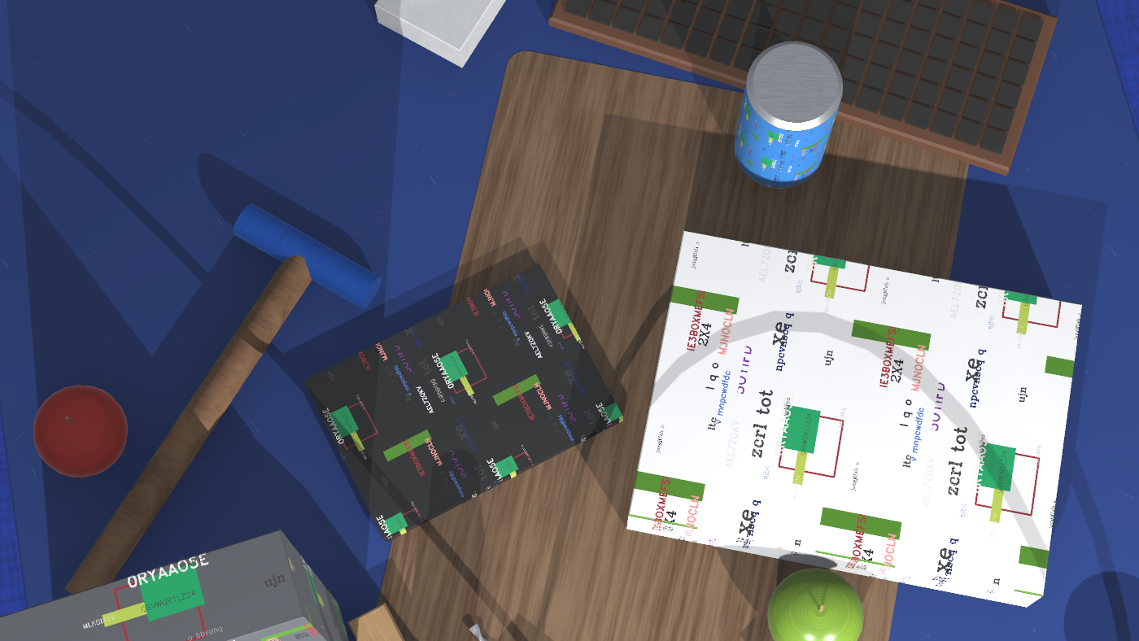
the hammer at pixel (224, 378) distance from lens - 1.42 m
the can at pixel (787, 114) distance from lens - 1.37 m
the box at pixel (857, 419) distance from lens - 1.38 m
